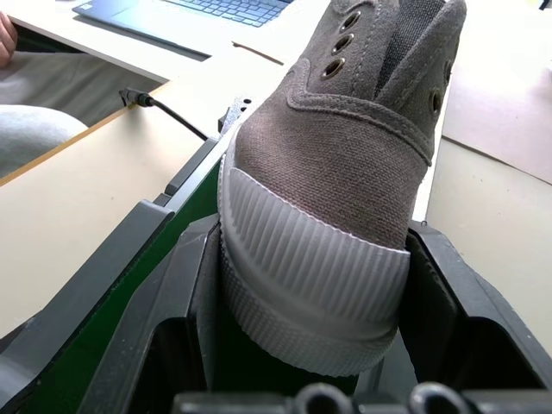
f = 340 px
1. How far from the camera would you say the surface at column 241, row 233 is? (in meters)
0.077 m.
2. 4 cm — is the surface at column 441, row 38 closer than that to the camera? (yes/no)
No.
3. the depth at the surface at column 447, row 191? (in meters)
0.239 m.
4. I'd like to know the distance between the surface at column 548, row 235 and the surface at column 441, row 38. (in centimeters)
20.9 cm.
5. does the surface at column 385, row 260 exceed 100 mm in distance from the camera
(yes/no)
No.
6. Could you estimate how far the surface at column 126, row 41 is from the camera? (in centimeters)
45.1 cm.
